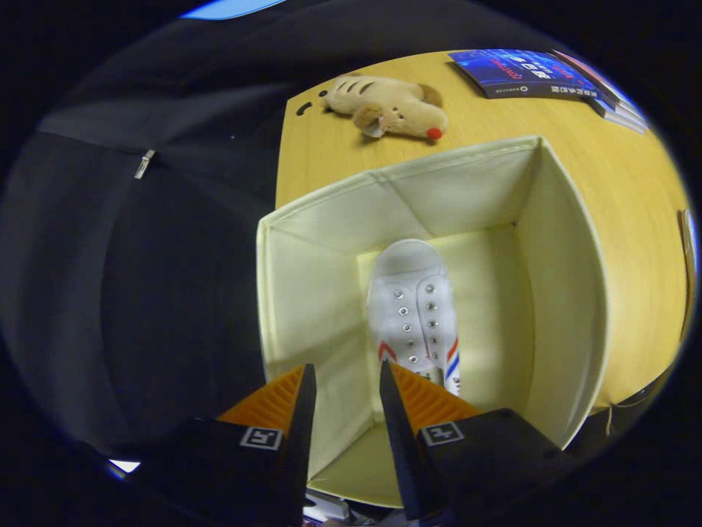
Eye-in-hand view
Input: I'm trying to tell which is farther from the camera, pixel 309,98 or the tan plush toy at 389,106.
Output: pixel 309,98
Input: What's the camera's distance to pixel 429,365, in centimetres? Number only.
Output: 21.5
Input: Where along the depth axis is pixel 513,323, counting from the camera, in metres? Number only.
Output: 0.215
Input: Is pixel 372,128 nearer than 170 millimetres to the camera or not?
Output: No.
